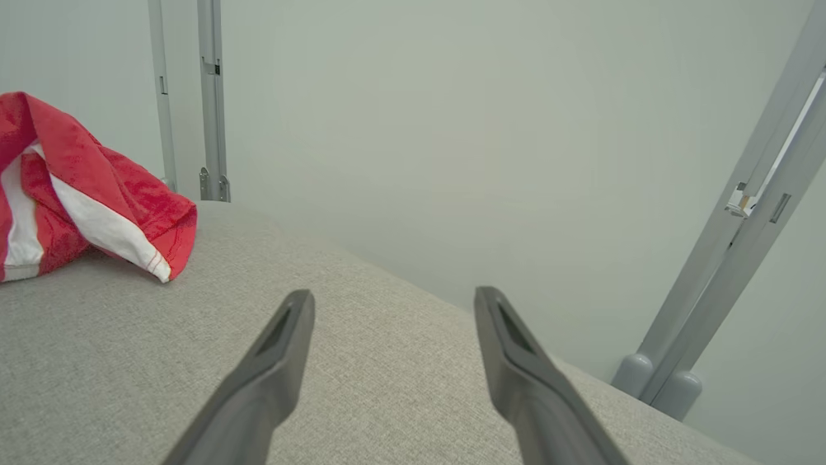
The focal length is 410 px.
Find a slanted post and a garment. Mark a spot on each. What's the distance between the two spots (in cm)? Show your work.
Slanted post: at (758, 212), depth ≈ 44.2 cm
Garment: at (42, 195), depth ≈ 31.1 cm
Difference across the image ≈ 69.4 cm
Depth difference = 44.2 - 31.1 = 13.1 cm
Distance = √(difference across the image² + depth difference²) = √(69.4² + 13.1²) = 70.6 cm
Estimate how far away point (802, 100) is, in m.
0.390
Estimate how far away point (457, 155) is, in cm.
63.1
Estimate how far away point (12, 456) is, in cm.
18.7
